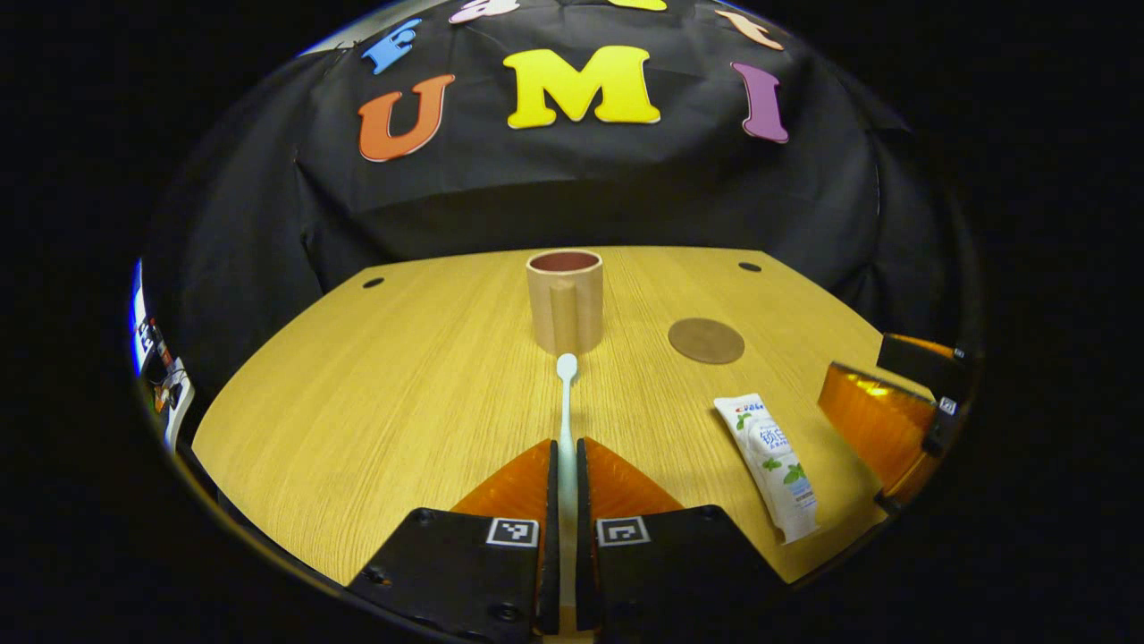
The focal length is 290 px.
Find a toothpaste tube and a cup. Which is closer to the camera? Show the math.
Toothpaste tube: pixel (769, 453), depth ≈ 13.3 cm
Cup: pixel (574, 274), depth ≈ 22.6 cm
Depths: 13.3 < 22.6
Closer to the camera: toothpaste tube
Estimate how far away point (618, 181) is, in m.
0.52
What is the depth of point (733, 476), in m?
0.15
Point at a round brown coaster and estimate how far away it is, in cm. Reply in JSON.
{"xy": [701, 336], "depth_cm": 28.9}
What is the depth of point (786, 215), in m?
0.53
